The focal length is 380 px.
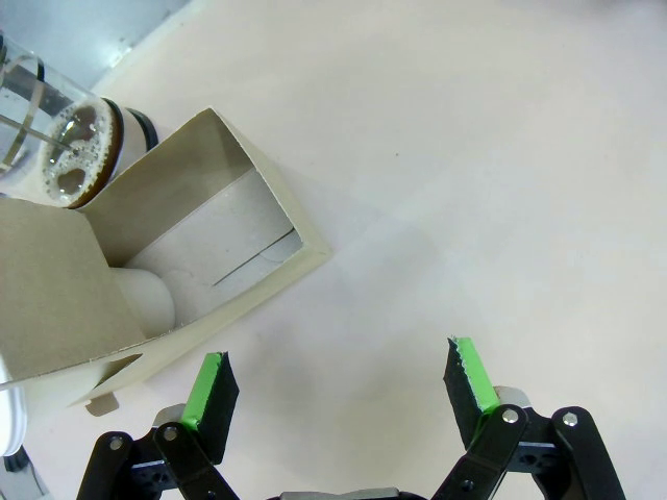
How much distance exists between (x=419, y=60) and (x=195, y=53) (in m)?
0.186

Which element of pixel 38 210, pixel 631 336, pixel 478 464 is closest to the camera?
pixel 478 464

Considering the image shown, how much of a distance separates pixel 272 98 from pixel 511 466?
26.6 centimetres

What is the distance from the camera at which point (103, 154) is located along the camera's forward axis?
19.1 cm

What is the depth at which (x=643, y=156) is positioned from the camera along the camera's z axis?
0.217 meters

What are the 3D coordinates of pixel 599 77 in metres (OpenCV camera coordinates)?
(0.215, -0.143, 0.225)

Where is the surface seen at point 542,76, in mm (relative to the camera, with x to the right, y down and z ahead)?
(159, -136, 233)

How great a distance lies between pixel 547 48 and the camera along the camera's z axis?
23.3 centimetres

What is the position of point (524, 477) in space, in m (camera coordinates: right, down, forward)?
(0.139, 0.161, 0.215)

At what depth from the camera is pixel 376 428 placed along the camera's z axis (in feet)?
0.770

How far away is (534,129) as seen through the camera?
232 millimetres

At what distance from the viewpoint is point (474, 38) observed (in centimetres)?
24.3

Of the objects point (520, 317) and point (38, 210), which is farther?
point (520, 317)

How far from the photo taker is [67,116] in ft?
0.546

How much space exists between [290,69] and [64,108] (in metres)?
0.166

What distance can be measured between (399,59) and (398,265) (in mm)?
151

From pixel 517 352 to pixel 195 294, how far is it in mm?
227

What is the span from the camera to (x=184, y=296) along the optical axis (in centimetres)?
26.1

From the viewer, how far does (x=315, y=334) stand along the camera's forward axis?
246 millimetres

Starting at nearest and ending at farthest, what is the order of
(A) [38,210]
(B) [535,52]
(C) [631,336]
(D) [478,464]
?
(D) [478,464]
(A) [38,210]
(C) [631,336]
(B) [535,52]

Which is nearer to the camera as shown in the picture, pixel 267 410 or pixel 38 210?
pixel 38 210

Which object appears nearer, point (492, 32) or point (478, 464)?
point (478, 464)

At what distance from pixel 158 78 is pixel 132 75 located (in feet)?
0.112
